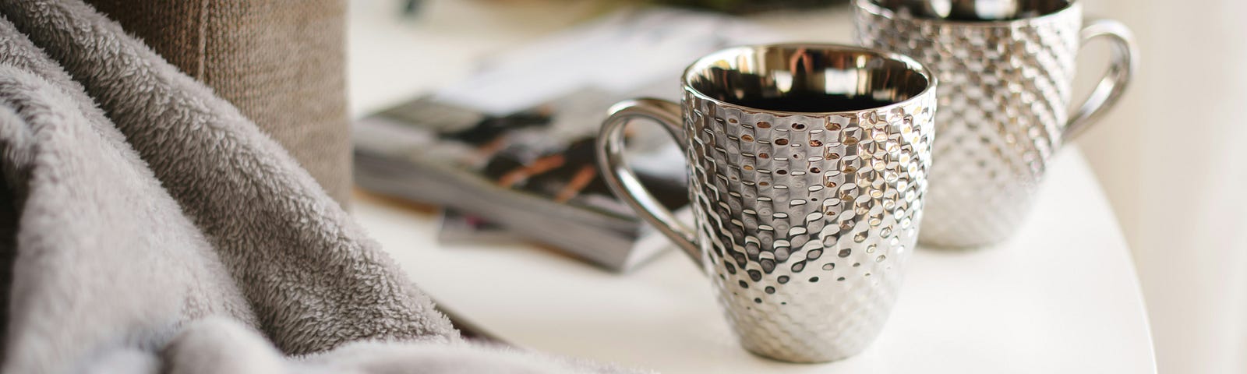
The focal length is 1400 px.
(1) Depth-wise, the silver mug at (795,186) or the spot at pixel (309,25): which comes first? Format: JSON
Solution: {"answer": "silver mug at (795,186)"}
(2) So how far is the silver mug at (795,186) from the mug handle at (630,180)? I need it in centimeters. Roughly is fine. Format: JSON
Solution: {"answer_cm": 9}
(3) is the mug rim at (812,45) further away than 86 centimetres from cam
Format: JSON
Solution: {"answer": false}
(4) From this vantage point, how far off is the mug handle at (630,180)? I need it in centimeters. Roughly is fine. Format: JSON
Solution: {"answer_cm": 54}
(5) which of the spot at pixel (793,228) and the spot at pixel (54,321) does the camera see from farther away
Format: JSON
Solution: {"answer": "spot at pixel (793,228)"}
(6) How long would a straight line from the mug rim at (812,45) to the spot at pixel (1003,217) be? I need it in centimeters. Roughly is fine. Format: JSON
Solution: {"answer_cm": 13}
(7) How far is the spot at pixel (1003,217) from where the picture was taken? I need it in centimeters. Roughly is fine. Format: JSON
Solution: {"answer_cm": 59}
